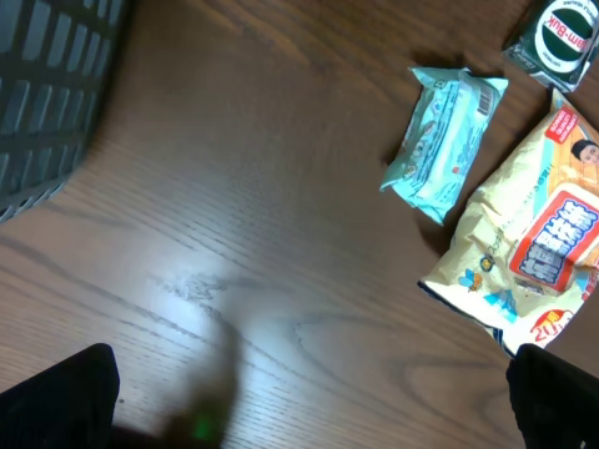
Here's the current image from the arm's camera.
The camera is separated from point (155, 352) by 37.4 centimeters.
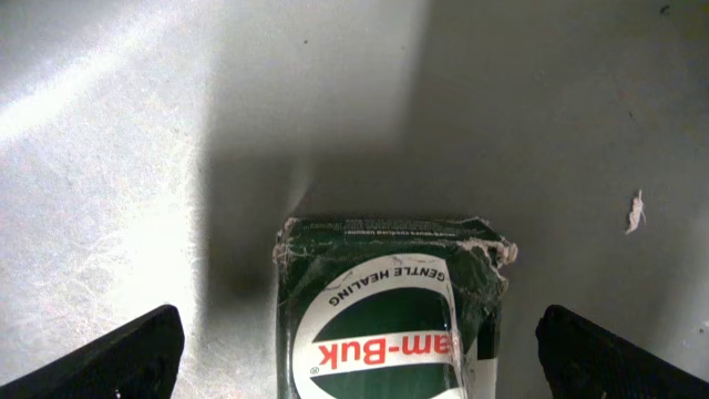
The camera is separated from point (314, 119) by 10.3 centimeters.
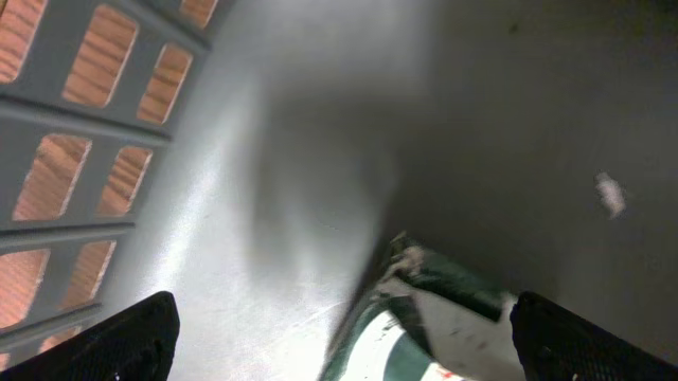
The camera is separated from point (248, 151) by 13.2 centimeters.
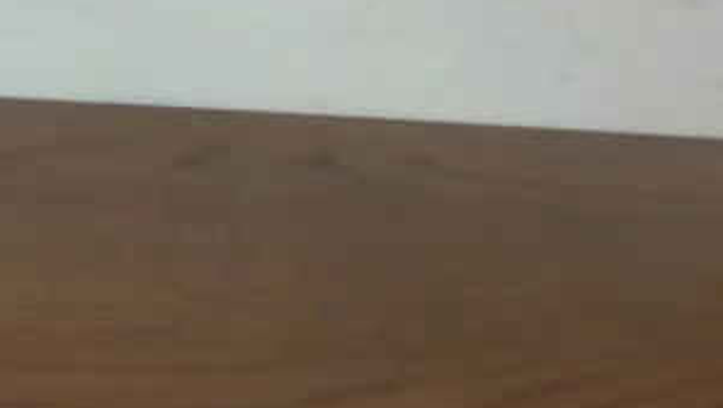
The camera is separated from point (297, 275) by 42.6 centimeters.
